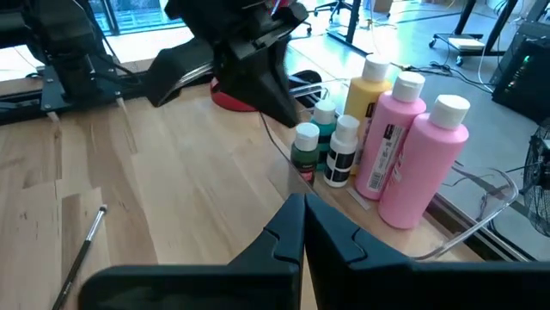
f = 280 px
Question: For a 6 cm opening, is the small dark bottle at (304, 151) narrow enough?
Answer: yes

